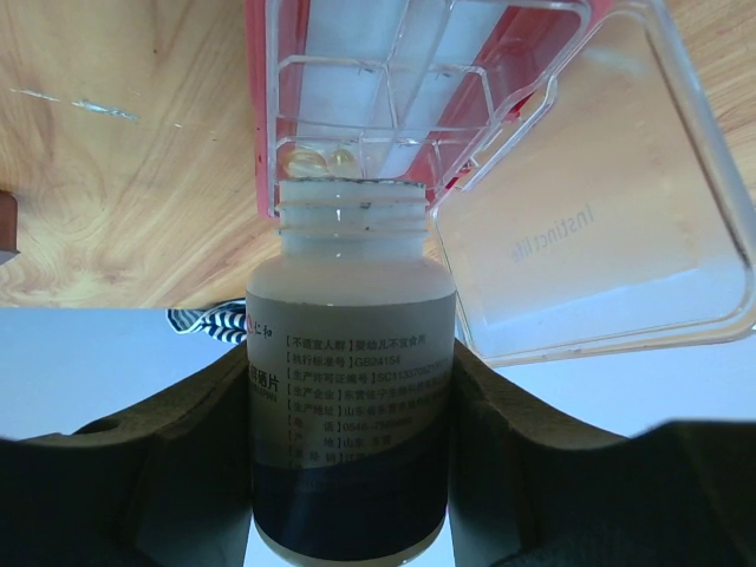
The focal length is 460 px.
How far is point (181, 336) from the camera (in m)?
0.489
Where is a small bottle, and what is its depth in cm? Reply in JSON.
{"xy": [350, 312], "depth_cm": 8.8}
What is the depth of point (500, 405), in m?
0.085
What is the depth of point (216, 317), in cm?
38.9
